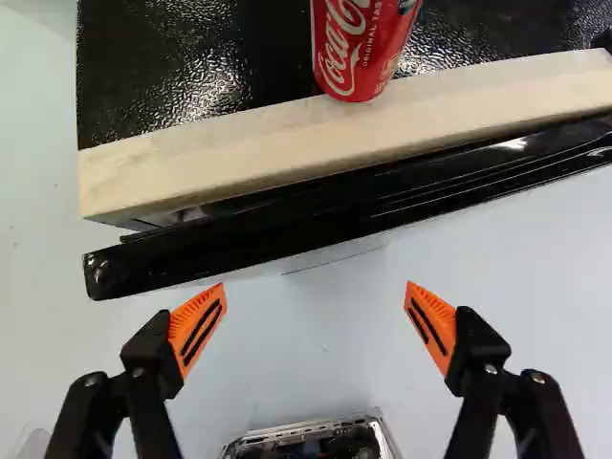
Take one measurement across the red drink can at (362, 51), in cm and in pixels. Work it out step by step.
Real span ≈ 5.2 cm
Edge pixels: (312, 51), (402, 51)
Span in pixels = 402 − 312 = 90 px
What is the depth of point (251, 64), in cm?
16.3
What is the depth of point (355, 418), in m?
0.809
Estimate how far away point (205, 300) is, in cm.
15.2
